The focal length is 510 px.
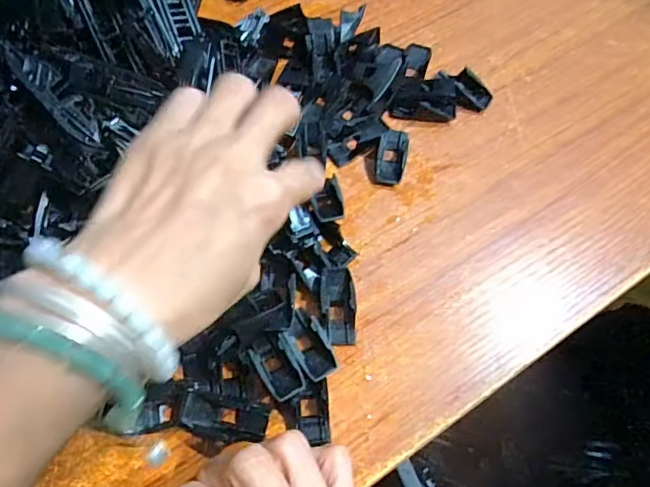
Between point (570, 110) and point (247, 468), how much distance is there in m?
0.31

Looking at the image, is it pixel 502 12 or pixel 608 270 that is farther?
pixel 502 12

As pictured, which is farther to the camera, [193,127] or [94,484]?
[94,484]

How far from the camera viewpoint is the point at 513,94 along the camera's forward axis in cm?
35.4

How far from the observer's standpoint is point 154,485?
0.767ft

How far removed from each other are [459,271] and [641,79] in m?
0.22

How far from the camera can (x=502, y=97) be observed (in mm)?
353

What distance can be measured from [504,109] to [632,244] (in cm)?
12.0

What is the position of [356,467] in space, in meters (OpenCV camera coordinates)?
(0.015, 0.107, 0.242)

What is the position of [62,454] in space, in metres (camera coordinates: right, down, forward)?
(-0.122, 0.099, 0.236)

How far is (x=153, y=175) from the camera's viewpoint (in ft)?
0.63

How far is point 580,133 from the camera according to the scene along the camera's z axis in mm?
342

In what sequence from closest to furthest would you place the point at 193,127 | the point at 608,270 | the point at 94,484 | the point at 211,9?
the point at 193,127, the point at 94,484, the point at 608,270, the point at 211,9

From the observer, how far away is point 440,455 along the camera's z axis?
64.1 centimetres

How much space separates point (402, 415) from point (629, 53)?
0.32 metres

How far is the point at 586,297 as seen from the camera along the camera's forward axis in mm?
287

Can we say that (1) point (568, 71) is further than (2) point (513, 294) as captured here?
Yes

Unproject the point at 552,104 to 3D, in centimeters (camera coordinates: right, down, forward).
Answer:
(15.8, -9.7, 35.2)

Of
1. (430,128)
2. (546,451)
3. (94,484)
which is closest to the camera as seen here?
(94,484)

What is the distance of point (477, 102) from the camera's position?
341mm

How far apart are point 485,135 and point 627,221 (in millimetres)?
102

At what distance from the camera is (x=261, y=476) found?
197 mm

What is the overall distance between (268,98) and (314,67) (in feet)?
0.43
